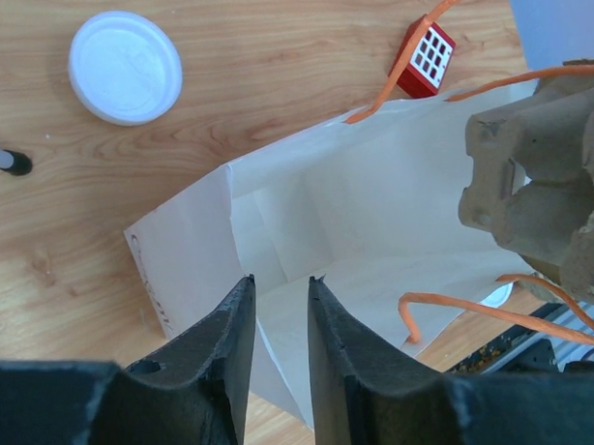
How far should I advance the hand so its fingertips are level with the white lid at x=125, y=62 in mm?
Answer:
270 mm
Must the end effector translate rightward to align with the white lid at x=125, y=62?
Answer:
no
